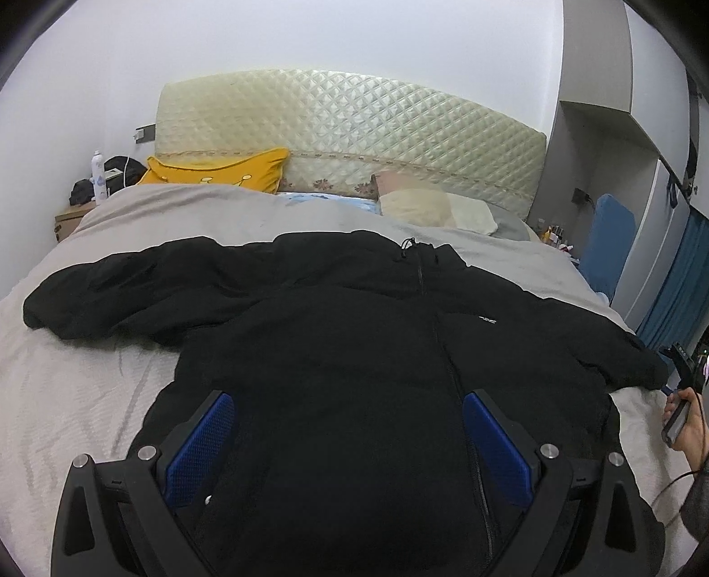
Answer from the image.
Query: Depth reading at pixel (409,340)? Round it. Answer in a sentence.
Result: The z-distance from the camera to pixel (409,340) is 13 inches.
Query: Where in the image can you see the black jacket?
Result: (353,348)
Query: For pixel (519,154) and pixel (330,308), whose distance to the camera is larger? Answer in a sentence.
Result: Of pixel (519,154) and pixel (330,308), the more distant from the viewpoint is pixel (519,154).
